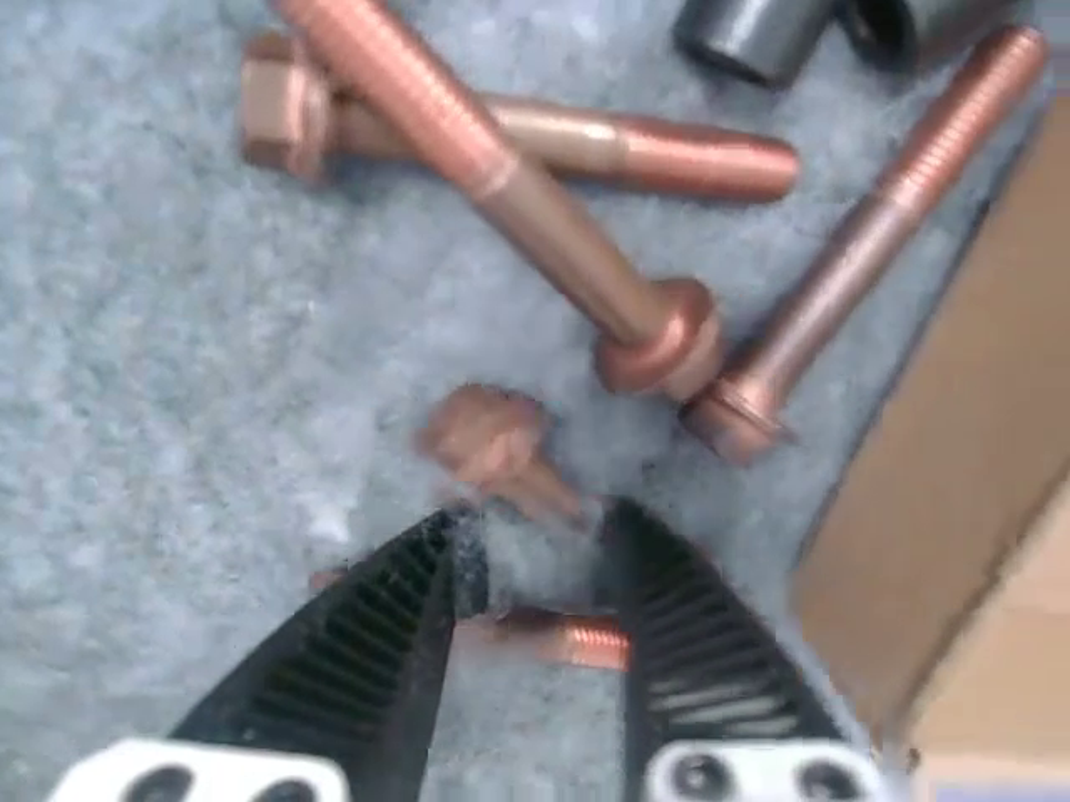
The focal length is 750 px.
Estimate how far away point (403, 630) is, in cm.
9.9
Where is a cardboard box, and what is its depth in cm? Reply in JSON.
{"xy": [933, 575], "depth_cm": 11.2}
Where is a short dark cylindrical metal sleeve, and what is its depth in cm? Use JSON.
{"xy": [759, 40], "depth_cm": 9.1}
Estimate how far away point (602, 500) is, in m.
0.131
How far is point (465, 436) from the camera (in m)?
0.108
